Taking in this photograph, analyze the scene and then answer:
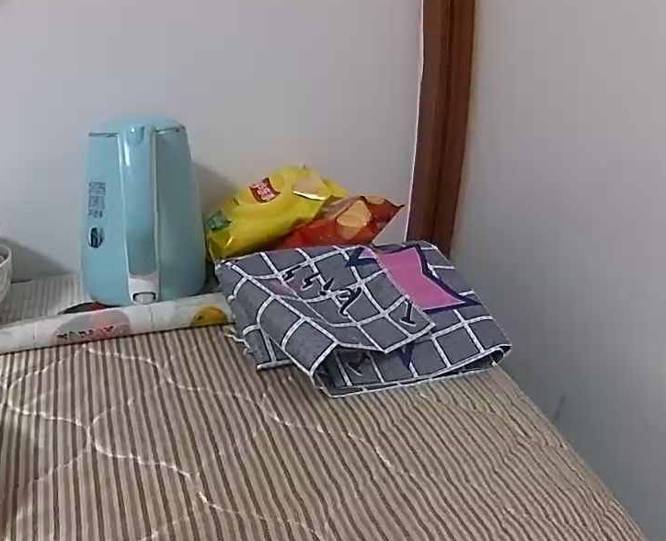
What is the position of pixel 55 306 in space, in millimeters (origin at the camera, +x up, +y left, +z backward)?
(-33, 319, -604)

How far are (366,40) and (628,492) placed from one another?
653 mm

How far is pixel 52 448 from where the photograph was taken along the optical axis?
389 millimetres

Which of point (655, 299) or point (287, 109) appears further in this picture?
point (287, 109)

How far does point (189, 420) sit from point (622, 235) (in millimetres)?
487

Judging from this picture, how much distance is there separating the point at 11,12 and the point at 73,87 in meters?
0.129

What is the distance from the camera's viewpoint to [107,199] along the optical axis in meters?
0.560

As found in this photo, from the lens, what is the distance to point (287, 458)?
42.3cm

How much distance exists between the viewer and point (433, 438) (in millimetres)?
470

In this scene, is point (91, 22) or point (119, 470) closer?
point (119, 470)

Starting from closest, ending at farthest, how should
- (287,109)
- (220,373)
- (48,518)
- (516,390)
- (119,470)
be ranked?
(48,518)
(119,470)
(220,373)
(516,390)
(287,109)

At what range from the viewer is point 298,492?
392 mm

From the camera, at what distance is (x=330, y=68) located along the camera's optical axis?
2.492 ft

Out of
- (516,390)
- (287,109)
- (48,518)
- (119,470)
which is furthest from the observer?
(287,109)

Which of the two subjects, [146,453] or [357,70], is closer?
[146,453]

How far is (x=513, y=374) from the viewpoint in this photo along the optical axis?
75.2 centimetres

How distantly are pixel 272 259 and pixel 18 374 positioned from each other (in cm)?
28.3

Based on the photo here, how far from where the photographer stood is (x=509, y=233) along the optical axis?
0.751 meters

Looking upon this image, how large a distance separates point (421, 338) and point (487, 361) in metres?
0.075

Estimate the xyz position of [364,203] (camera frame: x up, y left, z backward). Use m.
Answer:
(0.081, -0.040, -0.681)

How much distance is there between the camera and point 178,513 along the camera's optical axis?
35.3cm

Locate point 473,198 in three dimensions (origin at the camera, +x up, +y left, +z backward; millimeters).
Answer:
(113, -208, -819)

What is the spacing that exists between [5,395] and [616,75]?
703 mm
